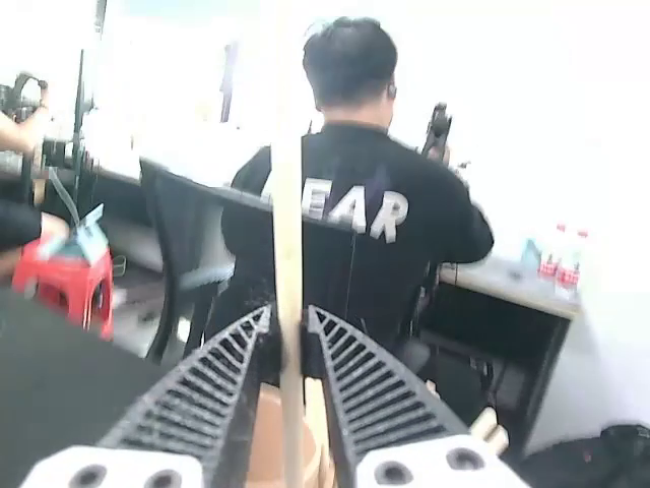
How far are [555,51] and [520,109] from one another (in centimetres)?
20.9

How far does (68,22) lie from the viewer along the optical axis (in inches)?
87.88

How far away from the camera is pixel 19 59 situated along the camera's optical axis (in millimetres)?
2106

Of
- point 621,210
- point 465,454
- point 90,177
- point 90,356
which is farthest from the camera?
point 90,177

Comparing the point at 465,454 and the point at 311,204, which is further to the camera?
the point at 311,204

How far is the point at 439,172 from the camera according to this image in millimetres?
725

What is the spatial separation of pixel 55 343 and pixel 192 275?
0.272m

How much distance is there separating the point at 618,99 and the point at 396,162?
1122 mm

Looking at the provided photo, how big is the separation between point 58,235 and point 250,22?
1277 mm

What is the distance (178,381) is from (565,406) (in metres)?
1.696

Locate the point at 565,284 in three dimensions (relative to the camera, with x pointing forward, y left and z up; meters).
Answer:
(1.522, -0.809, -0.153)

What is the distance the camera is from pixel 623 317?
53.33 inches

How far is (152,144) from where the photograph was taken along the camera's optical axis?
2391mm

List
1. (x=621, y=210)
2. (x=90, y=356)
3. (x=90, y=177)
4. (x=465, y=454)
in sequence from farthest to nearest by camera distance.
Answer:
(x=90, y=177)
(x=621, y=210)
(x=90, y=356)
(x=465, y=454)

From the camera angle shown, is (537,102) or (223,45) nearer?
(537,102)

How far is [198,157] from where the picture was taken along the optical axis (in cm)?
232.3

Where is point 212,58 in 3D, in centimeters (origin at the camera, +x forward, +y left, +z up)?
(227.5, 52.2, 88.0)

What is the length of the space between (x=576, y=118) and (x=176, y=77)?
1836 millimetres

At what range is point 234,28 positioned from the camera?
86.74 inches

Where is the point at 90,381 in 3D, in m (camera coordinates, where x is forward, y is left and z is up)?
(0.524, 0.258, -0.163)

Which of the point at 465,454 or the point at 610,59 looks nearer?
the point at 465,454

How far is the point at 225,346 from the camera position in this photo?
0.110m

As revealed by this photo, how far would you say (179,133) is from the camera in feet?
7.811
